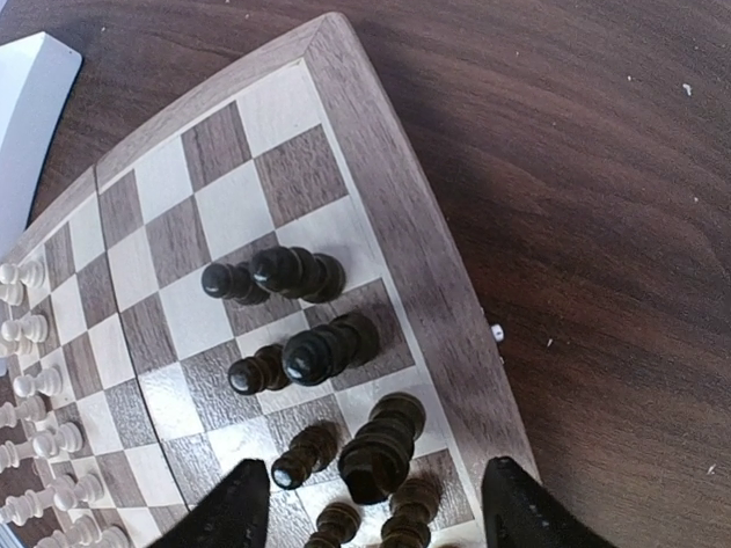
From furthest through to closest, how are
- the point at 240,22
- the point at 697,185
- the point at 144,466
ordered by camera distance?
the point at 240,22 → the point at 144,466 → the point at 697,185

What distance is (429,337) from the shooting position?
0.124m

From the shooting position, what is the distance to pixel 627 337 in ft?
0.424

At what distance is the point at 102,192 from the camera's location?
16.3 centimetres

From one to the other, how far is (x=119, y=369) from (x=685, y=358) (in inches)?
9.72

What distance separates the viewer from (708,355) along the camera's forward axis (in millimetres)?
119

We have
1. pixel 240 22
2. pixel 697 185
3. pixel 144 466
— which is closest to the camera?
pixel 697 185

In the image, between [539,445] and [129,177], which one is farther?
[129,177]

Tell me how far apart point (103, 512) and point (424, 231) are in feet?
0.732

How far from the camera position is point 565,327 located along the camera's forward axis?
0.136 metres

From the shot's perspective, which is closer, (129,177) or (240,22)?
(129,177)

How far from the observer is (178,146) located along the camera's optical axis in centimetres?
15.2

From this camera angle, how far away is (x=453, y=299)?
123 mm

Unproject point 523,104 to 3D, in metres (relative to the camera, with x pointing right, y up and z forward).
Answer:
(0.065, 0.070, 0.144)

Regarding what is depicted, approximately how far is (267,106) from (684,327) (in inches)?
7.55

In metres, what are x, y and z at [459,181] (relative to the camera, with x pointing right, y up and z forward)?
(0.037, 0.036, 0.148)

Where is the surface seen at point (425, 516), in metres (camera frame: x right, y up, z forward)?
(0.019, -0.077, 0.108)

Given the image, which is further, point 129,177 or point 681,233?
point 129,177

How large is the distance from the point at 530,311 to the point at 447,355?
1.64 inches

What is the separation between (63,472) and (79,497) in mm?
41

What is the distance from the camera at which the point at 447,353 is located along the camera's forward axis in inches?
4.81

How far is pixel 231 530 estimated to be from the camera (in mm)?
70

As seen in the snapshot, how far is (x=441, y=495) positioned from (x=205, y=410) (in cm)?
9.5
